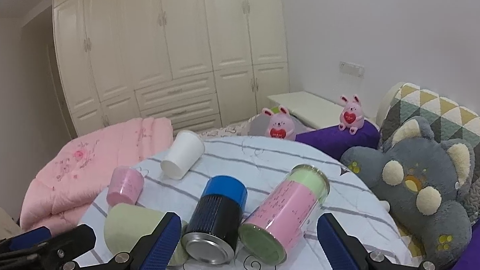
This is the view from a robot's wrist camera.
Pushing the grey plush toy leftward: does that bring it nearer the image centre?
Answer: yes
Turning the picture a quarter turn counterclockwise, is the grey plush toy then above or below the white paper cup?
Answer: above
